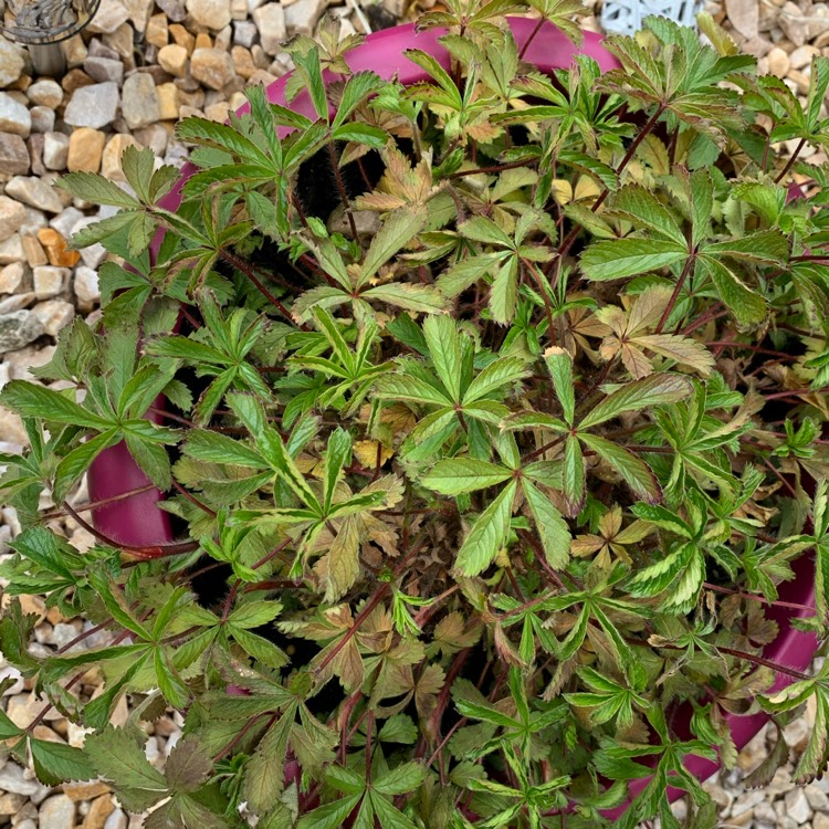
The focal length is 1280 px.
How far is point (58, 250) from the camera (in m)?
0.646
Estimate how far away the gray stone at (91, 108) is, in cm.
64.9
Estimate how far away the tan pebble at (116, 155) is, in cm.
65.1
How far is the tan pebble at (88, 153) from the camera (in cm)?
64.8
